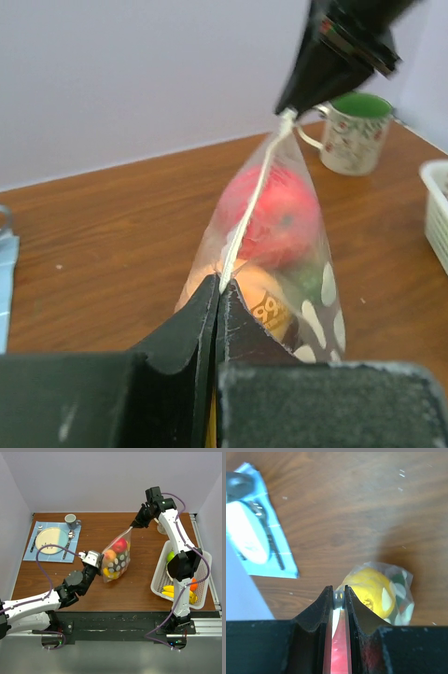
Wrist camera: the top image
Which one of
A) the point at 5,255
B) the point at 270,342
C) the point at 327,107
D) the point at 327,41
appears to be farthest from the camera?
the point at 327,107

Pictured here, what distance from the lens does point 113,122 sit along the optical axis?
0.614 meters

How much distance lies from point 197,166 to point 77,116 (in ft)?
0.686

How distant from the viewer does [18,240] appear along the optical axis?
0.526m

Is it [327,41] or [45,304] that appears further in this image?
[45,304]

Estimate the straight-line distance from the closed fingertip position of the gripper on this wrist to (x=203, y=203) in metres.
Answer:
0.438

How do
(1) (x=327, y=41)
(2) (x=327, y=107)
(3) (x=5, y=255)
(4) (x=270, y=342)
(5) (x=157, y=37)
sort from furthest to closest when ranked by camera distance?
(2) (x=327, y=107) → (5) (x=157, y=37) → (3) (x=5, y=255) → (1) (x=327, y=41) → (4) (x=270, y=342)

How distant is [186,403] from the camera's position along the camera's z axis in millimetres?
50

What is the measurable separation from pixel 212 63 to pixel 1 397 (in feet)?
2.118

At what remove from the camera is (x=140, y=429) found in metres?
0.040

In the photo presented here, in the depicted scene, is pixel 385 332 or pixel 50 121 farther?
pixel 50 121

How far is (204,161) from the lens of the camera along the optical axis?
2.194ft

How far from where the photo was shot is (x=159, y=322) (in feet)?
1.406

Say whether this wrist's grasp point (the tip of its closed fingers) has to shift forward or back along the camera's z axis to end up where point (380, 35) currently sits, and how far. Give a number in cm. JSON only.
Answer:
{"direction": "forward", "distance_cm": 14.0}

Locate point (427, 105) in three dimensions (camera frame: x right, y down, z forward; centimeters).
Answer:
(44.4, -25.8, 77.0)

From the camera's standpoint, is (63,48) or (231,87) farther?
(231,87)

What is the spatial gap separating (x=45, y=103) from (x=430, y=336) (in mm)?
614

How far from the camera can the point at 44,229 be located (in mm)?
545

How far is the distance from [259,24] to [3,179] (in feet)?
1.615

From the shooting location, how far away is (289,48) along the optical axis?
0.645 metres

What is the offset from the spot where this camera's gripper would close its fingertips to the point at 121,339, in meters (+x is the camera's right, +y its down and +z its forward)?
(-0.114, 0.104, 0.265)

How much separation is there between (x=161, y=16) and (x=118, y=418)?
60.4 cm

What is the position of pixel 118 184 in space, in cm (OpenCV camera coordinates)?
(-17.7, -6.6, 62.0)

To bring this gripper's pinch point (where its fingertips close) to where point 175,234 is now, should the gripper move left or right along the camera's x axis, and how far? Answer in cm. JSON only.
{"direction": "left", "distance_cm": 6.8}

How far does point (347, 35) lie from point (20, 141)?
1.678ft

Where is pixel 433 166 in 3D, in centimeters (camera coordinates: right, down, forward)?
(28.0, -7.7, 47.0)

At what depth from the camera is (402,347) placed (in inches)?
15.62
